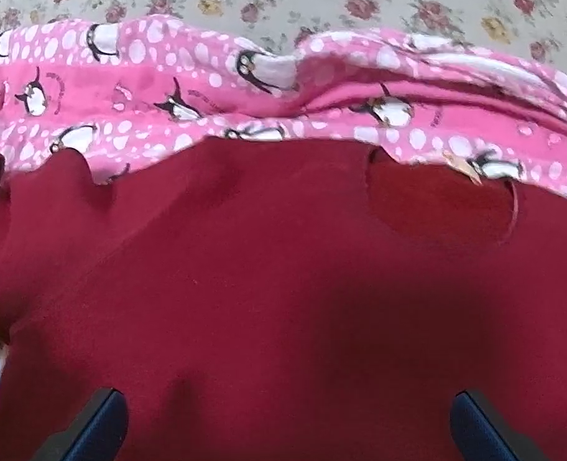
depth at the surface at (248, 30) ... 0.319 m
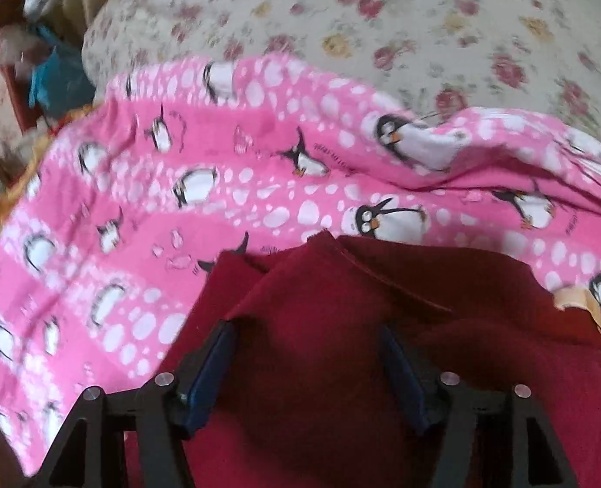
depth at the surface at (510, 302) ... 0.106 m
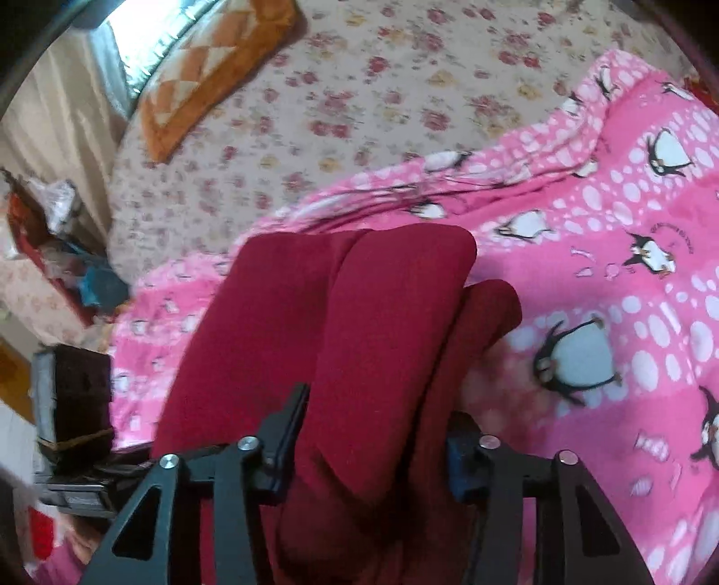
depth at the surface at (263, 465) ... 0.073 m
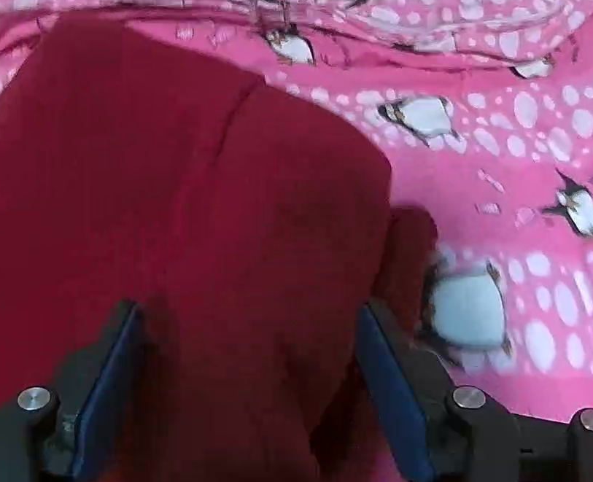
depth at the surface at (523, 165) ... 0.254 m
